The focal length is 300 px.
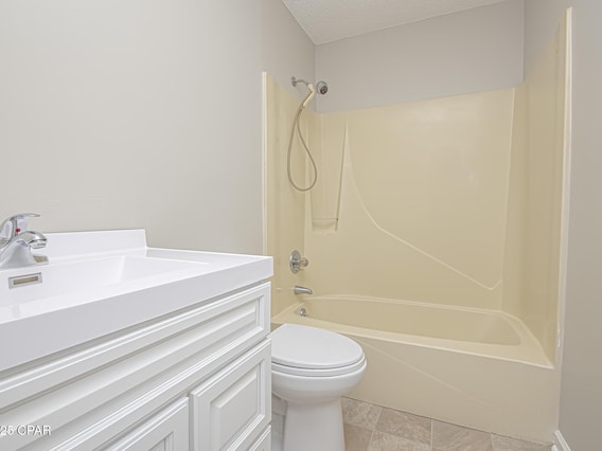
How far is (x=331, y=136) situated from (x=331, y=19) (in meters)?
0.79

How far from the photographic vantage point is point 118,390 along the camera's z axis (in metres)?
0.46

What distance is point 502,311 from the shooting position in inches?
73.8

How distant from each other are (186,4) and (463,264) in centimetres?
209

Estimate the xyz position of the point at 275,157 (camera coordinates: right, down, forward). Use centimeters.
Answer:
(-16, -42, 186)

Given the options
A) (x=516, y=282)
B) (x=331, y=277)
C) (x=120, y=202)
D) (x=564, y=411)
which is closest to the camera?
(x=120, y=202)

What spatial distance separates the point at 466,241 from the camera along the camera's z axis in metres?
1.98

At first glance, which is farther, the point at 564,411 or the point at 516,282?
the point at 516,282

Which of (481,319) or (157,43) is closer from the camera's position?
(157,43)

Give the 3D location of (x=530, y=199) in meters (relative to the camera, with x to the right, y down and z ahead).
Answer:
(1.30, -0.15, 1.62)

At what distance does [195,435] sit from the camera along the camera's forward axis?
60 centimetres

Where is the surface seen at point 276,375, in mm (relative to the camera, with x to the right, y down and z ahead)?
(-92, 567, 1130)

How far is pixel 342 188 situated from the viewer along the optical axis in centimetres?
234

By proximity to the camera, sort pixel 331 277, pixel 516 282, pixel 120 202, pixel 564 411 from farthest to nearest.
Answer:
pixel 331 277, pixel 516 282, pixel 564 411, pixel 120 202

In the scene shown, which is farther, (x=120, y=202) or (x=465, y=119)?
(x=465, y=119)

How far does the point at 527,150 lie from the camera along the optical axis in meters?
1.67

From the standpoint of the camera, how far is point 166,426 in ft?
1.77

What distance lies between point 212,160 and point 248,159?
11.3 inches

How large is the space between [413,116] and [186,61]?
156 centimetres

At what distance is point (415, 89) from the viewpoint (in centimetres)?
212

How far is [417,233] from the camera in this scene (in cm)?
211

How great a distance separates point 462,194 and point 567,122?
2.75 feet

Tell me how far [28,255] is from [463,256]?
7.09 feet
